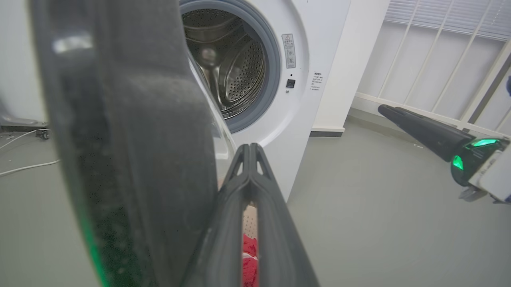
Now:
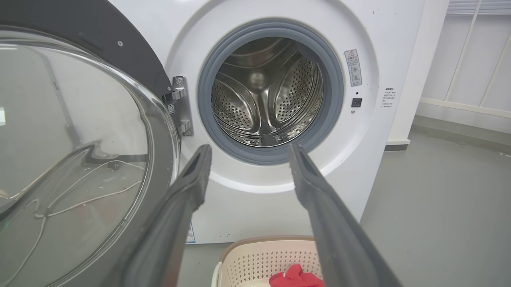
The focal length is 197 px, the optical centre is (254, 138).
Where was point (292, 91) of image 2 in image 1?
[243, 71]
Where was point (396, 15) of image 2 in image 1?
[326, 8]
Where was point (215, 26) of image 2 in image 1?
out of view
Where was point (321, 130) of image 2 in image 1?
[259, 106]
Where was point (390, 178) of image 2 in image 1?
[324, 159]
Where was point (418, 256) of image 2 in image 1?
[336, 221]
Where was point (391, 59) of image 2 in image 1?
[320, 47]
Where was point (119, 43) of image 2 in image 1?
out of view
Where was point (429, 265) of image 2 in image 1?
[344, 228]
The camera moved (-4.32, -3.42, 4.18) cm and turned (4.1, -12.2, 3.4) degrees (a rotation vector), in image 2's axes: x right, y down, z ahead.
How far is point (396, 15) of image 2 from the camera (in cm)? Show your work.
Same point in image 1: (326, 8)
Lens distortion: too large to triangulate
Depth by eye ≈ 37.6 cm
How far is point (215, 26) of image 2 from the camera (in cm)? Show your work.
Same point in image 1: out of view, so can't triangulate
Depth by eye ≈ 38.6 cm
